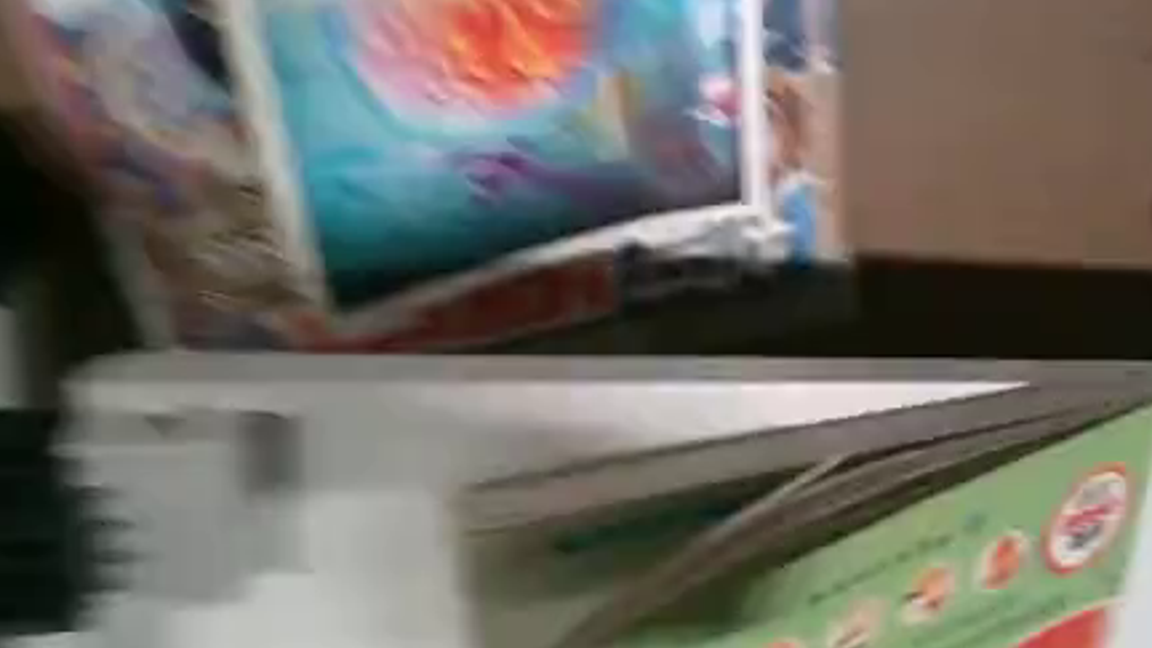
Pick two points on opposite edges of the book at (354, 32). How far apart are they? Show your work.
Real size ≈ 21.5 cm
Edge pixels: (14, 32), (830, 32)
Apparent size = 830 - 14 = 816 px
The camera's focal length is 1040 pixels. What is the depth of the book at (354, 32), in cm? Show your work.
Depth = focal length × real size / apparent size = 1040 × 21.5 / 816 = 27.4 cm
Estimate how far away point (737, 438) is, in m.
0.214
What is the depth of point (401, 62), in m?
0.253
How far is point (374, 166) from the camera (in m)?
0.259
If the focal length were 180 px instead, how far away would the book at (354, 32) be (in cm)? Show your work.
Depth = focal length × real size / apparent size = 180 × 21.5 / 816 = 4.7 cm
